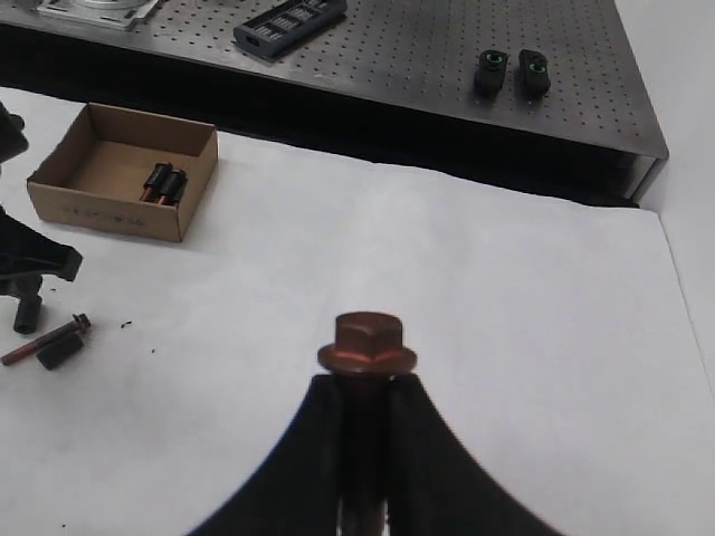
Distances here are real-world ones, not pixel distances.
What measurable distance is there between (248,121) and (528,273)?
427mm

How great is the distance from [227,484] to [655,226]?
0.582m

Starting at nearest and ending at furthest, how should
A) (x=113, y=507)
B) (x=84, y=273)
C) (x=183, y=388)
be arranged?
(x=113, y=507)
(x=183, y=388)
(x=84, y=273)

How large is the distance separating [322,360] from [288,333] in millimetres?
430

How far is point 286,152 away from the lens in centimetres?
69.9

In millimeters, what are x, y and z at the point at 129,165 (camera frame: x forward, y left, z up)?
(644, 273, 91)

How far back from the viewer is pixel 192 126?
64.4 cm

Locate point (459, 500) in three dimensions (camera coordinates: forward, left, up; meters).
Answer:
(0.068, -0.012, -0.032)

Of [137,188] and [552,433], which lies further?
[137,188]

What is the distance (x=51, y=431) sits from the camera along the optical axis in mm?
441

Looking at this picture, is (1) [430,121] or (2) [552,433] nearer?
(2) [552,433]

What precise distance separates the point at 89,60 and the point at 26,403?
48.6 centimetres

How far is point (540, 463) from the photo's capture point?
47.2cm

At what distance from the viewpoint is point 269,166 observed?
67.8 centimetres

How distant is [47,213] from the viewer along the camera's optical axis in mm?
569

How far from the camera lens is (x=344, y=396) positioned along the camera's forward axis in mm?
97

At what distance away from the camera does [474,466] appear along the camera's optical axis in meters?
0.077
